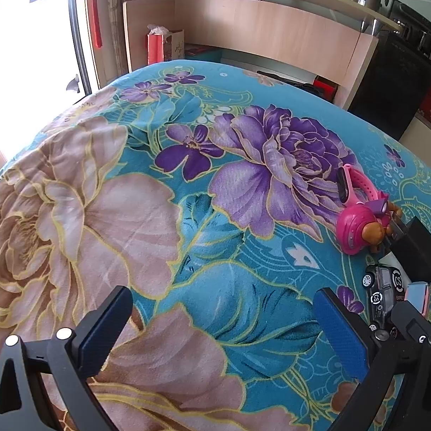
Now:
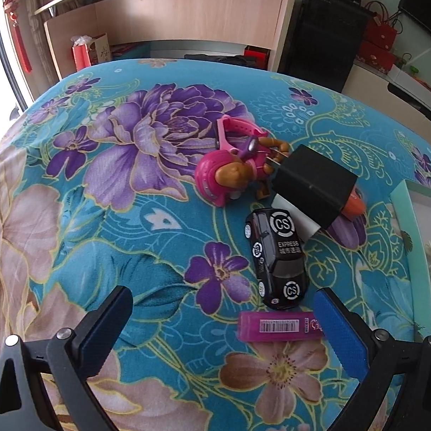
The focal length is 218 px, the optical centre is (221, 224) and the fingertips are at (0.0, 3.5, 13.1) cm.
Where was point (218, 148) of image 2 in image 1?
[345, 197]
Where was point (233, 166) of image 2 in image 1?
[378, 226]
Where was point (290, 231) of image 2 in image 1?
[401, 288]
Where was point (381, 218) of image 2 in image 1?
out of view
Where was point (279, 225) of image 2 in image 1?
[396, 281]
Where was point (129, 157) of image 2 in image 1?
[263, 179]
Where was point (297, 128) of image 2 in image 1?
[394, 190]
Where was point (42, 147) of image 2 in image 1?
[150, 131]
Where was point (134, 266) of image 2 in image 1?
[277, 299]
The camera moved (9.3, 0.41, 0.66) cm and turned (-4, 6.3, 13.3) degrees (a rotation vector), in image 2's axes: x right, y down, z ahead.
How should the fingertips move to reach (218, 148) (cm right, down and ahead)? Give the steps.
Match in image 1: (345, 197)
Lens distortion: too large to triangulate
Estimated depth ≈ 18.8 cm
Right of the camera ≈ -0.3 cm
Down from the camera ≈ -6.8 cm
Offset = (right, down, depth) - fingertips = (-0.3, -6.8, 18.8) - (0.0, 3.5, 13.1) = (-0.3, -10.3, 5.7) cm
Would closing now pinch that exact spot? no
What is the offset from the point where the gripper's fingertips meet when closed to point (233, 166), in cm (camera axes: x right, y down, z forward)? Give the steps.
Match in image 1: (378, 226)
Lens distortion: too large to triangulate
Estimated depth ≈ 14.0 cm
Right of the camera = (x - centre x) * depth / focal length = (233 - 221) * 14.0 / 218 = 0.8 cm
Down from the camera = (y - centre y) * depth / focal length = (166 - 224) * 14.0 / 218 = -3.7 cm
Offset = (right, down, depth) - fingertips = (0.8, -3.7, 14.0) - (0.0, 3.5, 13.1) = (0.8, -7.2, 0.9) cm
Would closing now pinch that exact spot? no
